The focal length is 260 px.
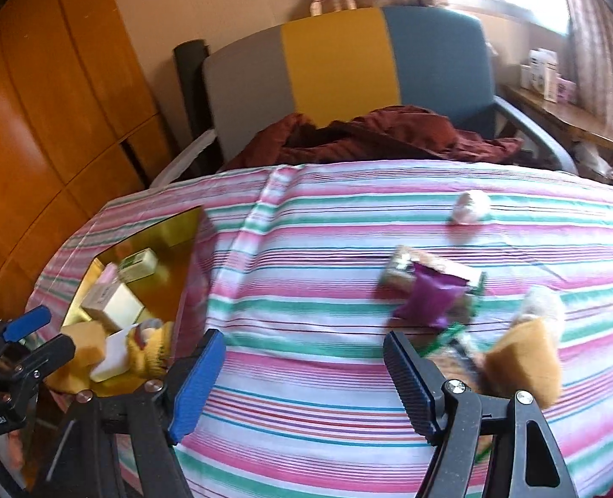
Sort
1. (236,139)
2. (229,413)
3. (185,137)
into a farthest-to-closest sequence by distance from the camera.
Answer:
(185,137), (236,139), (229,413)

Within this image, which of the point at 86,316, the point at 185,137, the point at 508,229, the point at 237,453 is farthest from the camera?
the point at 185,137

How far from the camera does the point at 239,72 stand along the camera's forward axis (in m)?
0.843

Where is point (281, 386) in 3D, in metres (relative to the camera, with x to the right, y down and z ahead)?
(-0.022, 0.119, 0.205)

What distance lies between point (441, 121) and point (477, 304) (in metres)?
0.439

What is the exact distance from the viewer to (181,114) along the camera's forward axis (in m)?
1.252

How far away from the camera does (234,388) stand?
0.690 ft

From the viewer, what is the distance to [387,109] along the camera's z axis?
534 millimetres

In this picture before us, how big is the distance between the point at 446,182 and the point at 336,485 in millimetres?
408

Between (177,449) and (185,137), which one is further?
(185,137)

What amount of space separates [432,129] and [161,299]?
1.941 ft

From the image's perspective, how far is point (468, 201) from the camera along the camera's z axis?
277 mm

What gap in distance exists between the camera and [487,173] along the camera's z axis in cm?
35.4

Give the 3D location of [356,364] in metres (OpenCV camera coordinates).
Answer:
(0.043, 0.098, 0.207)

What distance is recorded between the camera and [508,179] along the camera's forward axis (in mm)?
332

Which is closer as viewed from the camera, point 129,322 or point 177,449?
point 177,449

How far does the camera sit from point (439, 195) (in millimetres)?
340

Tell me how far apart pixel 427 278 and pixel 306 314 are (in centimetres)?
12.2

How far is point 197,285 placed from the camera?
0.271 meters

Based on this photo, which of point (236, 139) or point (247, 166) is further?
point (236, 139)

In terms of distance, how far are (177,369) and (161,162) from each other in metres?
1.502

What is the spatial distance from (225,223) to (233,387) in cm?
26.3

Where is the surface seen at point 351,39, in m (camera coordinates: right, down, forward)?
(0.156, -0.726, 0.682)
